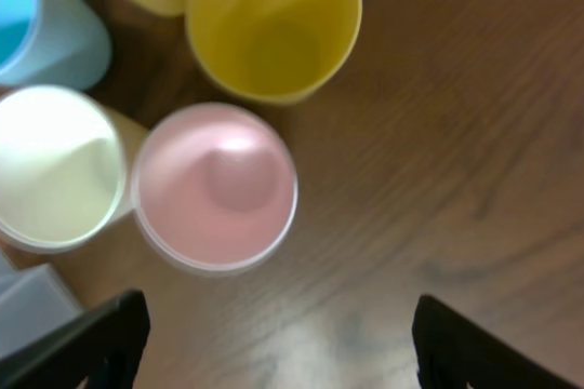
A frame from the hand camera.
Along the tool axis, the yellow bowl at pixel (273, 44) sits beyond the tool tip by one hundred seventy-eight millimetres.
Getting the TCP in line with the yellow bowl at pixel (273, 44) takes three millimetres left and sixty-four millimetres up.
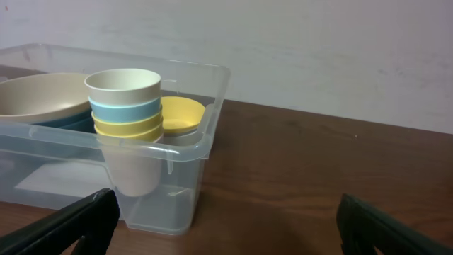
Along the tool axis, the container at pixel (52, 156) sits beyond the tool tip by one hundred five millimetres.
